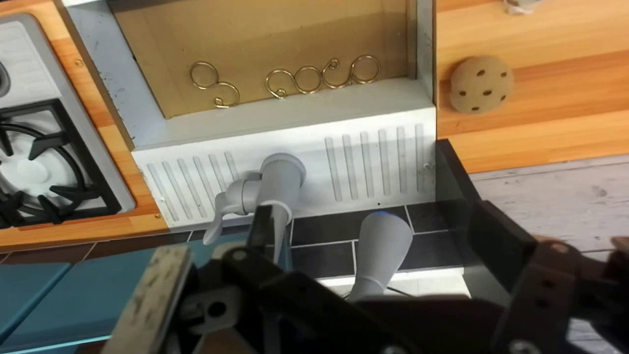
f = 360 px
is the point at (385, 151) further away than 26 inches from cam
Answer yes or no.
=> No.
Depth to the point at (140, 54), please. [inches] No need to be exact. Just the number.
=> 17
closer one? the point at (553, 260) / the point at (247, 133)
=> point at (553, 260)
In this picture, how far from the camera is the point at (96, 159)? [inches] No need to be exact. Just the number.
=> 16
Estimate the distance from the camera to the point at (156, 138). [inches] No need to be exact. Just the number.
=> 17
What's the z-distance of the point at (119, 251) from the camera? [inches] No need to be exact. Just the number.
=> 17
